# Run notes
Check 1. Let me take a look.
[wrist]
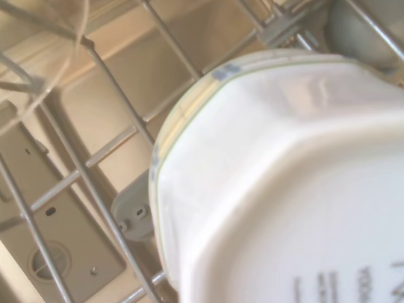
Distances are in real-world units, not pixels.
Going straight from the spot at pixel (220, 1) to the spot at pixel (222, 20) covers 2 centimeters.
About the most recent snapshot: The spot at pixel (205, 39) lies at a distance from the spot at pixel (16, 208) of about 26 centimeters.
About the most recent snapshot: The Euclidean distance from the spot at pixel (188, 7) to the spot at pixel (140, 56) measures 8 centimeters.
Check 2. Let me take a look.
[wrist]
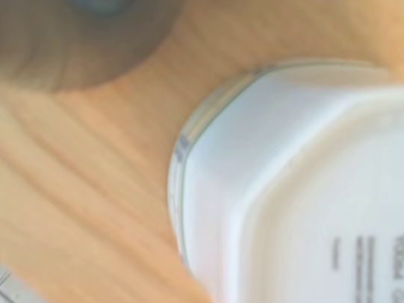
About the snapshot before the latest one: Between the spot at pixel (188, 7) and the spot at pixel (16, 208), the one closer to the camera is the spot at pixel (16, 208).
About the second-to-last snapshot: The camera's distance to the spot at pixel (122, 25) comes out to 49 centimeters.
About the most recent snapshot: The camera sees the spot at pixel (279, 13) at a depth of 15 centimeters.
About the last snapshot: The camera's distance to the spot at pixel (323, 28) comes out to 15 centimeters.
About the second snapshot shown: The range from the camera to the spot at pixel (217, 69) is 15 centimeters.
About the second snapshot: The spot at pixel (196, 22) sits 15 centimeters from the camera.
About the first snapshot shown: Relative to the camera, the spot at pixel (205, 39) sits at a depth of 50 centimeters.
